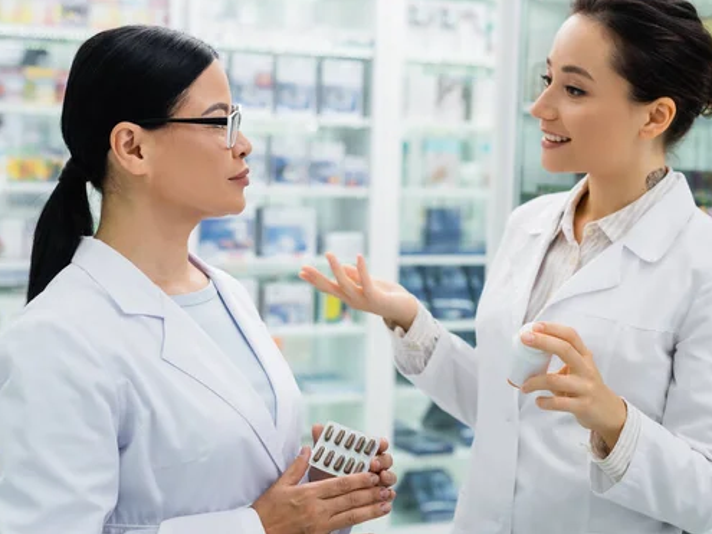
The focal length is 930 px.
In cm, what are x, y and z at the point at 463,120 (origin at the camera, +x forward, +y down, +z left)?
(505, -80, -59)

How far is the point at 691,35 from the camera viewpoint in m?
1.65

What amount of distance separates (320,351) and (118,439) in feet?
12.3

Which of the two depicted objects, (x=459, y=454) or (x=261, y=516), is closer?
(x=261, y=516)

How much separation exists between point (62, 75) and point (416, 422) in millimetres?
2616

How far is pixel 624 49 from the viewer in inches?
65.7

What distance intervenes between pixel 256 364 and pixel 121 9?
10.3ft

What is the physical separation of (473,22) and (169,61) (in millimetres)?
3751

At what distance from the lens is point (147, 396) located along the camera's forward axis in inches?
55.1

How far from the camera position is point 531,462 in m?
1.75

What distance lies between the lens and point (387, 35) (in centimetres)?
456

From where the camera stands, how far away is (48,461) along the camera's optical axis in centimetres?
130

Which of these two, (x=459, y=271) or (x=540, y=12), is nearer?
(x=540, y=12)

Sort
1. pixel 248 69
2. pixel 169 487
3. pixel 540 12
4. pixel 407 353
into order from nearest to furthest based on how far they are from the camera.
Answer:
pixel 169 487, pixel 407 353, pixel 540 12, pixel 248 69

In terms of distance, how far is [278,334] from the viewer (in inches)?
184

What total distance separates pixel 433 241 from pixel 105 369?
378 cm

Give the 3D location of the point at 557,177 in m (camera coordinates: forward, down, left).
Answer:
(3.08, -0.30, -0.67)

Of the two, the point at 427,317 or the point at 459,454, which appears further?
the point at 459,454

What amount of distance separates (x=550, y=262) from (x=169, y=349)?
2.76 ft

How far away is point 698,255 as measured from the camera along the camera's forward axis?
163 cm

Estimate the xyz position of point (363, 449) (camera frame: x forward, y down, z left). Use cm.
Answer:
(159, 31, -1)

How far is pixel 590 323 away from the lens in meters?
1.68

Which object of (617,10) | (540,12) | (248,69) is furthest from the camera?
(248,69)
